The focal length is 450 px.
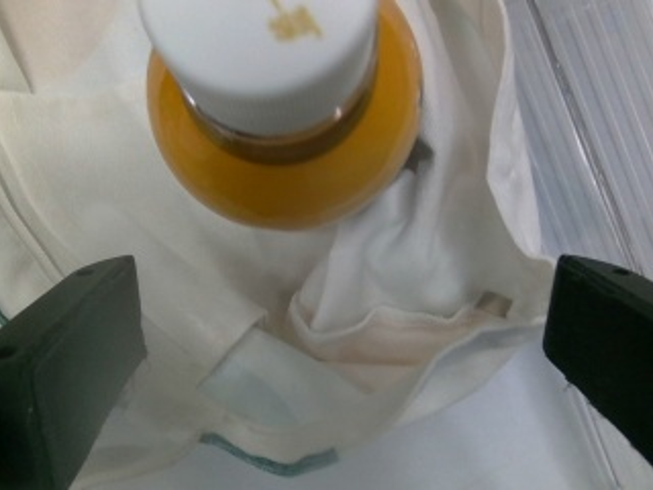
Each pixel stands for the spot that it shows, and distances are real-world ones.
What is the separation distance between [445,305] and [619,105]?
0.452ft

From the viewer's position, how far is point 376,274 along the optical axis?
0.18 meters

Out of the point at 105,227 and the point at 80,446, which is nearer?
the point at 80,446

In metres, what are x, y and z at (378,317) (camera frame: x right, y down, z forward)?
(0.021, 0.030, 0.183)

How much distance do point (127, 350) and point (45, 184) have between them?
0.13 meters

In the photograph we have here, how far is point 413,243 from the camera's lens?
167 millimetres

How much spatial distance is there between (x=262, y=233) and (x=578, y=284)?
0.505ft

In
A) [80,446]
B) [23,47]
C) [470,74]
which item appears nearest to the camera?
[80,446]

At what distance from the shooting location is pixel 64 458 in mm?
63

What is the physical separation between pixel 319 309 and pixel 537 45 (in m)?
0.17

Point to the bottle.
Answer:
(284, 113)

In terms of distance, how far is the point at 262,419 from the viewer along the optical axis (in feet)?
0.52

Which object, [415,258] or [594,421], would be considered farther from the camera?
[594,421]

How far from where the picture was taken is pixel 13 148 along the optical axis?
0.561ft

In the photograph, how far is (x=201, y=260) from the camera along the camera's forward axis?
8.51 inches

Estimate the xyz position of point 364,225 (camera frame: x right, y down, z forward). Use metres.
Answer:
(0.014, -0.007, 0.171)

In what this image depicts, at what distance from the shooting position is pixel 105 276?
0.256 ft

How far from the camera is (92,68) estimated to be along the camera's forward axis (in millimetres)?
211
